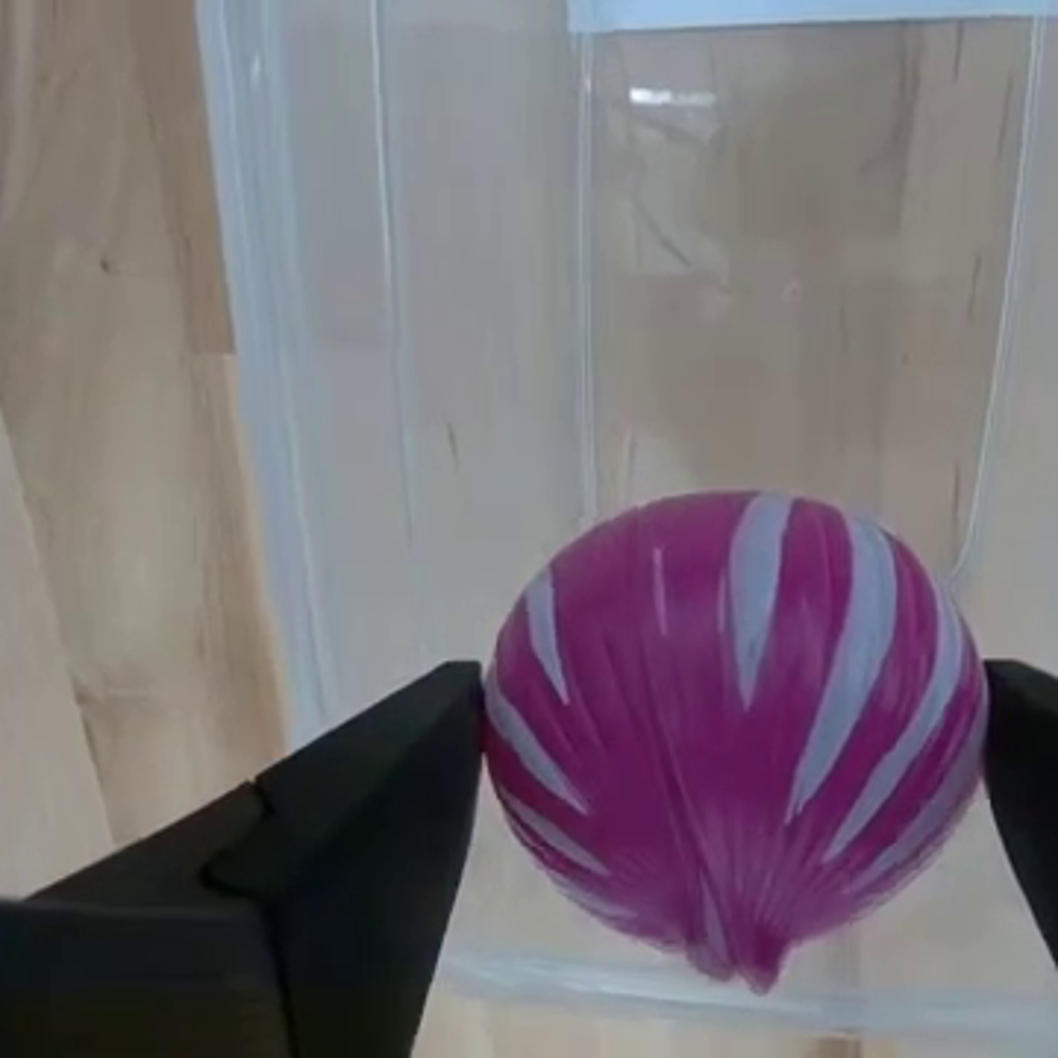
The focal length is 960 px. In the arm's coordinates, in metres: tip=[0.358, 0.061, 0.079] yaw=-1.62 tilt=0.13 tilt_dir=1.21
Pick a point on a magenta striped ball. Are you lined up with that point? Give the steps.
Magenta striped ball: pixel (736, 739)
Where the gripper would land: (751, 699)
Gap right in the picture ≈ 0.000 m
Gap up in the picture ≈ 0.008 m (as if seen from straight overhead; perspective puts the point's pixel below the landing spot)
Picture right, in the arm's axes = (cos(yaw), sin(yaw)) = (cos(-1.62), sin(-1.62)) = (-0.049, -0.999)
Picture up, in the arm's axes = (-sin(yaw), cos(yaw)) = (0.999, -0.049)
Move = gap right · picture right + gap up · picture up = 0.000 · (-0.049, -0.999) + 0.008 · (0.999, -0.049) = (0.008, 0.000) m
Target = tip + move = (0.358, 0.061) + (0.008, 0.000) = (0.366, 0.061) m
Length of the move = √(0.008² + 0.000²) = 0.008 m
Lined up (within 0.02 m)? 0.008 < 0.02, so yes
